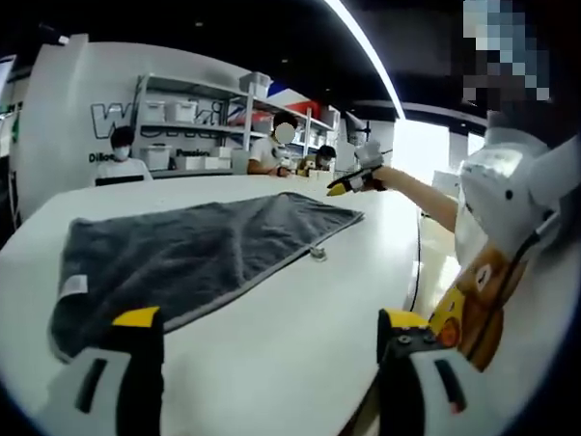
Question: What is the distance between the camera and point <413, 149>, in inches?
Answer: Point <413, 149> is at a depth of 188.0 inches.

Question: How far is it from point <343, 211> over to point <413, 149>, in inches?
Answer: The estimated distance from point <413, 149> to point <343, 211> is 225.9 inches.

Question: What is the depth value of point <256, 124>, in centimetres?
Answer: Point <256, 124> appears at a camera distance of 313.7 centimetres.

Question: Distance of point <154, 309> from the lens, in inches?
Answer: Point <154, 309> sits 3.5 inches from the camera.

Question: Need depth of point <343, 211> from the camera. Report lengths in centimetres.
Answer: The z-distance from the camera to point <343, 211> is 56.6 centimetres.

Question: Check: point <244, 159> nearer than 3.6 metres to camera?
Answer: Yes.

